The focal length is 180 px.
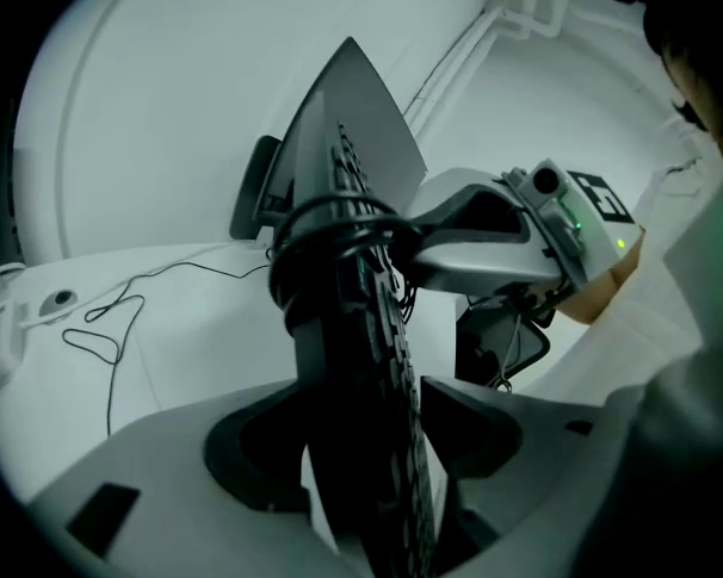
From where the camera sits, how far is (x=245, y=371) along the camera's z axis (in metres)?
0.186

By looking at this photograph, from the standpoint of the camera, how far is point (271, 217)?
301 millimetres

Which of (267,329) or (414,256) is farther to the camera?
(267,329)

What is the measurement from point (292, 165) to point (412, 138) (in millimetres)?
404

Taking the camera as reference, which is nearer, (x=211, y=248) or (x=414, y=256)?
(x=414, y=256)

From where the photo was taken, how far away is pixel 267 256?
403 mm

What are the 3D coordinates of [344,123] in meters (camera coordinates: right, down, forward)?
(-0.033, -0.315, 0.267)

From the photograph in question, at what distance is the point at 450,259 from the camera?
0.067m

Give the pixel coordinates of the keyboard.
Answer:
[365,377]

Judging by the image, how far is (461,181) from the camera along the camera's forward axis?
92 mm

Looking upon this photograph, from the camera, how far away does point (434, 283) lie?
3.00 inches

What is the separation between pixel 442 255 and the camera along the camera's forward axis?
67 mm

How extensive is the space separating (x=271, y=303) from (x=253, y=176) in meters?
0.256

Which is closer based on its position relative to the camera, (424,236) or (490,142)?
(424,236)

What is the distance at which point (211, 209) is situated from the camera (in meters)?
0.321

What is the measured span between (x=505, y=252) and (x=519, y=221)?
0.043 metres

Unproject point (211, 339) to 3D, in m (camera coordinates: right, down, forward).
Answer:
(-0.195, 0.066, 0.190)

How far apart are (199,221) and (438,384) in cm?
51.3
